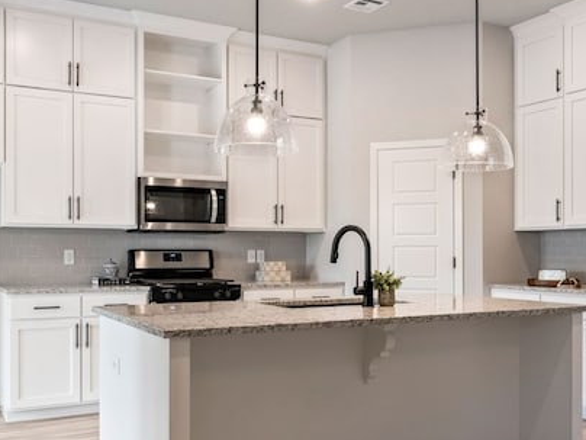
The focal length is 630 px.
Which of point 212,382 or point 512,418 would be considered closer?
point 212,382

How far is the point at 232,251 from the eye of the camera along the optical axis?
17.7 feet

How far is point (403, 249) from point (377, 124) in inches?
40.1

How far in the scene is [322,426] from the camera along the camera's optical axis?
2688mm

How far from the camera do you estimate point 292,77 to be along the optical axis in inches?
211

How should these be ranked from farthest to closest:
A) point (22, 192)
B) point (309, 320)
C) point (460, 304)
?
point (22, 192) → point (460, 304) → point (309, 320)

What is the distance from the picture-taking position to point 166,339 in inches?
81.5

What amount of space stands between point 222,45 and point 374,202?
68.7 inches

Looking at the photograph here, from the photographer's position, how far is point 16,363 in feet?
13.1

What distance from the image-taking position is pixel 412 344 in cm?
294

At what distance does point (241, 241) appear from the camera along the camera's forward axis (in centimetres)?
544

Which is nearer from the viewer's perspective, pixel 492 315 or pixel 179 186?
pixel 492 315

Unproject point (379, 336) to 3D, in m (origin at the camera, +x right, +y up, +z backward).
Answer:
(0.37, -0.50, -2.74)

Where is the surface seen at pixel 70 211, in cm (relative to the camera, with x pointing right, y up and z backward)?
(-159, 6, -442)

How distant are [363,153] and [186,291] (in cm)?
183

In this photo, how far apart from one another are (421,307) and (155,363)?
4.18ft

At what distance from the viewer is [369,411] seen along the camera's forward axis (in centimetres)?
281

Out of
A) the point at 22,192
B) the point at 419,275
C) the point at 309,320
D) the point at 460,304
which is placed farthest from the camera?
the point at 419,275

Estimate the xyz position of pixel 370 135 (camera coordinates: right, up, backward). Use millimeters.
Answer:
(616, 675, -5176)

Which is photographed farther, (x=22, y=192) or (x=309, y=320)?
(x=22, y=192)

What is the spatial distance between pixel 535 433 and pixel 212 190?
2.79 m

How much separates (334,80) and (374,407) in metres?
3.29

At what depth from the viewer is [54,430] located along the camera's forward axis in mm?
3859
